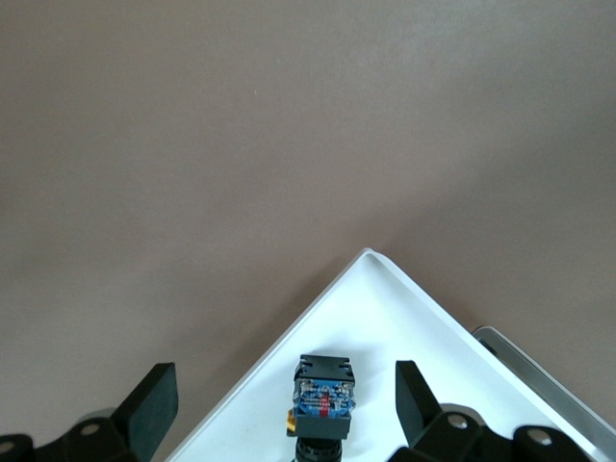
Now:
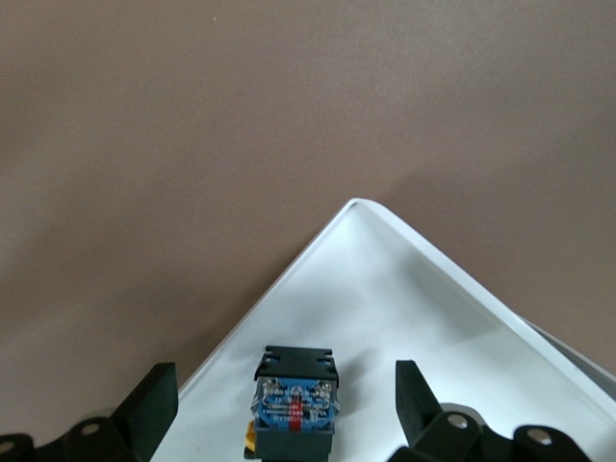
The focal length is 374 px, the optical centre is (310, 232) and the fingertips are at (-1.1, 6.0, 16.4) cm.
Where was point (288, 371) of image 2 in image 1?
[319, 374]
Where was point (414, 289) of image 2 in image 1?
[410, 314]
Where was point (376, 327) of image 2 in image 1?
[384, 341]
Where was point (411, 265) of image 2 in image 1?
[408, 297]
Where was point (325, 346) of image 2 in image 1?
[344, 356]
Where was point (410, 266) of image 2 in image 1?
[407, 298]
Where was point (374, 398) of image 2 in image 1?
[381, 394]
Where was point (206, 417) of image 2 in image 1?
[254, 406]
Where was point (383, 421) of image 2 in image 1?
[387, 410]
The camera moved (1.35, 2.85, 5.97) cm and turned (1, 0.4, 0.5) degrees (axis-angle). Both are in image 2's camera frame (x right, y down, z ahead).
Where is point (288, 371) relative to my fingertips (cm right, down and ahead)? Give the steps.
Match in image 1: (319, 374)
Lens distortion: small
Corrected for the turn = (319, 374) rotated by (-1, -0.4, -0.5) degrees = (318, 381)
Parallax in x = 318 - 288 = 30 px
Pixels from centre = 318 - 310 = 8 px
Depth = (focal length × move right - pixels from centre × move ahead) / parallax = (374 × 1.35 - 8 × 5.97) / 30 = (504.9 - 47.76) / 30 = 457.14 / 30 = 15.2 cm
Right of the camera = (x - centre x) × depth / focal length = (288 - 310) × 15.2 / 374 = -0.9 cm
Down from the camera = (y - centre y) × depth / focal length = (371 - 232) × 15.2 / 374 = 5.6 cm
From the fingertips = (right, down, depth) - fingertips = (-0.9, 5.6, 15.2) - (-1.1, 6.0, 16.4) = (0.2, -0.4, -1.2) cm
Would the fingertips close on that exact spot? yes
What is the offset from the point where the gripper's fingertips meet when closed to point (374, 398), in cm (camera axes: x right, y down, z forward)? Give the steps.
Match in image 1: (381, 394)
Lens distortion: small
Corrected for the turn = (381, 394) rotated by (-1, -0.4, -0.5) degrees = (380, 401)
Parallax in x = 380 - 374 = 6 px, too small to triangulate
Estimated depth ≈ 19.6 cm
Right of the camera = (x - centre x) × depth / focal length = (374 - 310) × 19.6 / 374 = 3.4 cm
Down from the camera = (y - centre y) × depth / focal length = (398 - 232) × 19.6 / 374 = 8.7 cm
From the fingertips = (right, down, depth) - fingertips = (3.4, 8.7, 19.6) - (-1.1, 6.0, 16.4) = (4.5, 2.7, 3.2) cm
Would the fingertips close on that exact spot? no
